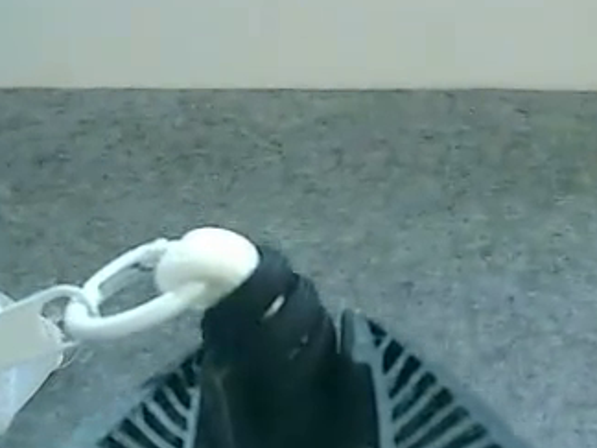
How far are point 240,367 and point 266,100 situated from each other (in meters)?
0.524

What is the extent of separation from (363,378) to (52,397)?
1.041 feet

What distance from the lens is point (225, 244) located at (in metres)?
0.128

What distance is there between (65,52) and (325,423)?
21.91 inches

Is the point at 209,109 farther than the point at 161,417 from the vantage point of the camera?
Yes

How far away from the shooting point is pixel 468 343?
44.1 cm

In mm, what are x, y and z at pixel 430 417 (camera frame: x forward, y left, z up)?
(109, -17, -25)

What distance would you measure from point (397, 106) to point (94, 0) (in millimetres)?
234

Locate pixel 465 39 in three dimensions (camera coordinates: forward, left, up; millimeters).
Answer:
(628, -129, 142)

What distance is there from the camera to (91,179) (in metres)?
0.553

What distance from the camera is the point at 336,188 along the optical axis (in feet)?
1.794

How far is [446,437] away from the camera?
4.10 inches

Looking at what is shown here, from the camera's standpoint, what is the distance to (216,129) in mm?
599

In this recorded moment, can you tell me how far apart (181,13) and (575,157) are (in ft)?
1.000

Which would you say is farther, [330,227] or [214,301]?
[330,227]

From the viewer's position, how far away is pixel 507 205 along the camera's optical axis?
0.533 meters

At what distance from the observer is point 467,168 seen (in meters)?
0.564

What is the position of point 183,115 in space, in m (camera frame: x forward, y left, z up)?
(0.615, 0.084, 0.080)

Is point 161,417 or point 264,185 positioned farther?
point 264,185

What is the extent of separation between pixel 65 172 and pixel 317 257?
184mm

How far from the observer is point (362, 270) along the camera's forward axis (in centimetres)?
48.6
